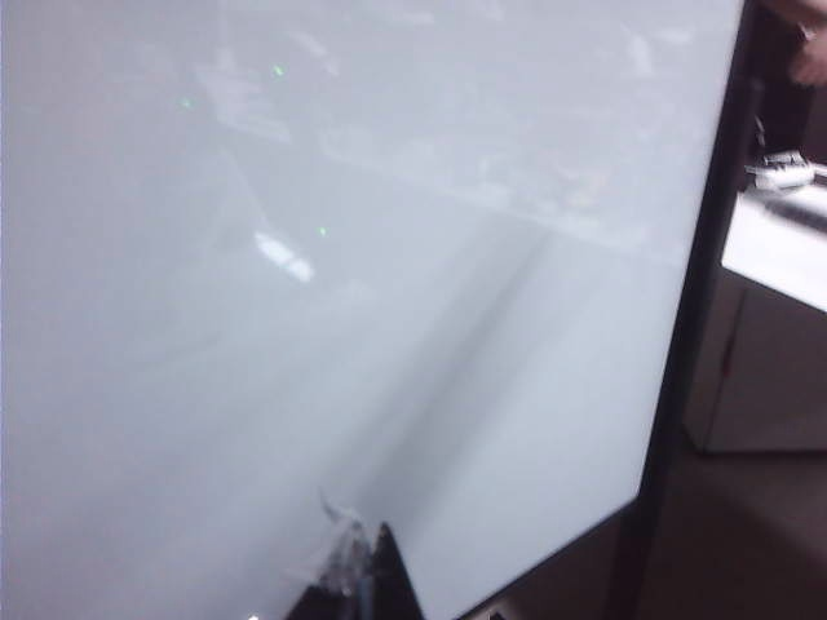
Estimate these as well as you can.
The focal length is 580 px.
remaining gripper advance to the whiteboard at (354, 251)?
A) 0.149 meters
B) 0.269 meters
B
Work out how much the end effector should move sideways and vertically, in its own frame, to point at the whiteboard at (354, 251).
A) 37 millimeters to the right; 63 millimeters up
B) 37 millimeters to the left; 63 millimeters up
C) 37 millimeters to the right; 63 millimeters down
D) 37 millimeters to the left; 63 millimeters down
D
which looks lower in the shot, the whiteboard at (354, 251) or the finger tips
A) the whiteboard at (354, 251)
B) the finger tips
B
